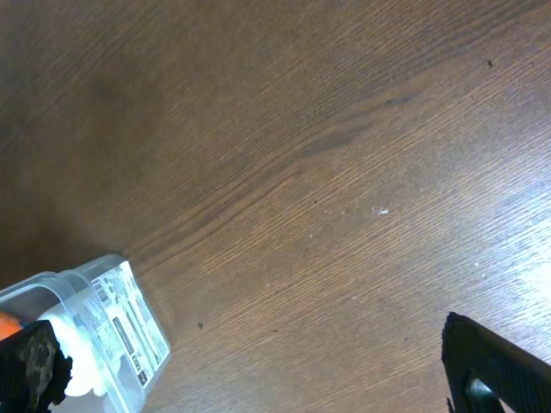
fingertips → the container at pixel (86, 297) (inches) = 8.0
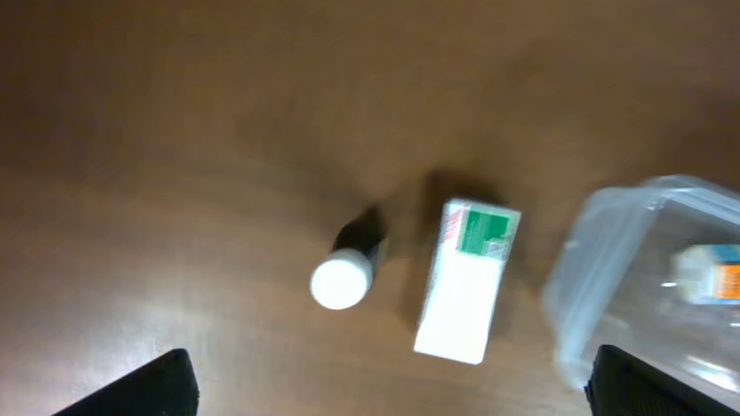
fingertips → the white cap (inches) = 5.2
